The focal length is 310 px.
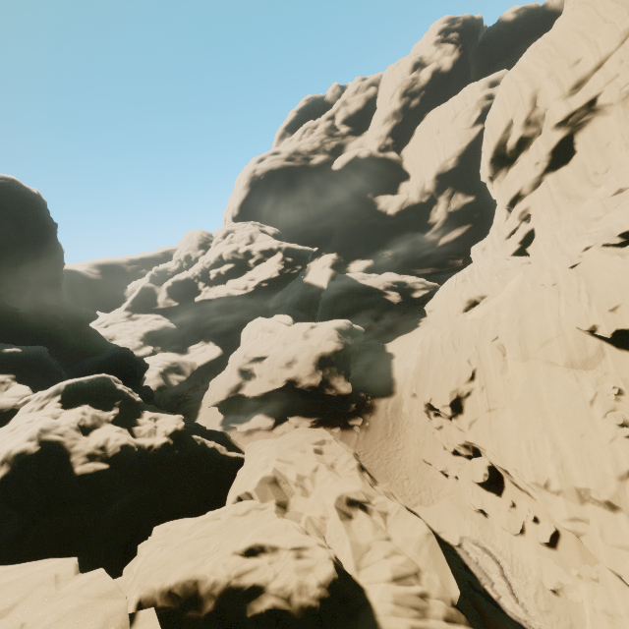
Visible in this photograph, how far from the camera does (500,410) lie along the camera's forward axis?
17141 millimetres

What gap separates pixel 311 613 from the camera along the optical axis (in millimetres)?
8398

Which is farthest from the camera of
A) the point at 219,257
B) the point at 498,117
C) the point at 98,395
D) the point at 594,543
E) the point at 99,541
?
the point at 219,257

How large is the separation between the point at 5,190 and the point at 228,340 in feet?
109

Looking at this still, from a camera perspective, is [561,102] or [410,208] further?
[410,208]

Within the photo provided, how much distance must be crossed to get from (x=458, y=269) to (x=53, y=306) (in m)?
74.6

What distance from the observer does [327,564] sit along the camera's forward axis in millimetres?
9336

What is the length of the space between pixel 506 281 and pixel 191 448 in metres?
27.4

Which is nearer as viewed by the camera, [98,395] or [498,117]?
[98,395]

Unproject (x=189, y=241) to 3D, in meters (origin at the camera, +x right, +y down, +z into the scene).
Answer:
(-27.27, -15.93, 68.44)

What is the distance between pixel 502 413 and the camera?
55.7ft

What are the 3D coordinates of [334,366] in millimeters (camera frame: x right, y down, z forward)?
(1934, 4953, 30188)

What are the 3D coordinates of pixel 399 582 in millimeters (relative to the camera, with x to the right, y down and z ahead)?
(2718, 8562, 10055)

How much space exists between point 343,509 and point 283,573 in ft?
13.9

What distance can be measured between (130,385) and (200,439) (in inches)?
562

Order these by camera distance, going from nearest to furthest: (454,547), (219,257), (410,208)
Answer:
(454,547), (219,257), (410,208)

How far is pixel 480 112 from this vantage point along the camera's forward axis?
65500 millimetres

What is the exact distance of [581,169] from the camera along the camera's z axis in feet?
83.3

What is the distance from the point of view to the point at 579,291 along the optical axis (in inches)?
637

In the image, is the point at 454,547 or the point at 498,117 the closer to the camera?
the point at 454,547

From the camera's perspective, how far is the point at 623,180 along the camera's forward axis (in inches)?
744

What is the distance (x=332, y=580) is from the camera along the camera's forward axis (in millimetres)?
9055

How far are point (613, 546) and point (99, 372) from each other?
33976 millimetres
